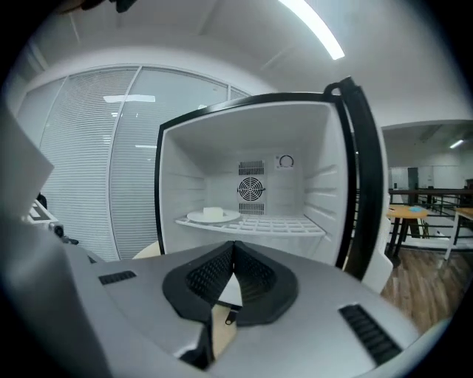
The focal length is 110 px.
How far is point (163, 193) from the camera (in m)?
0.247
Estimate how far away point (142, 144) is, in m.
0.762
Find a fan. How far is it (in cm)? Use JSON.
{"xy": [251, 190], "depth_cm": 37.6}
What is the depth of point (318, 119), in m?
0.167
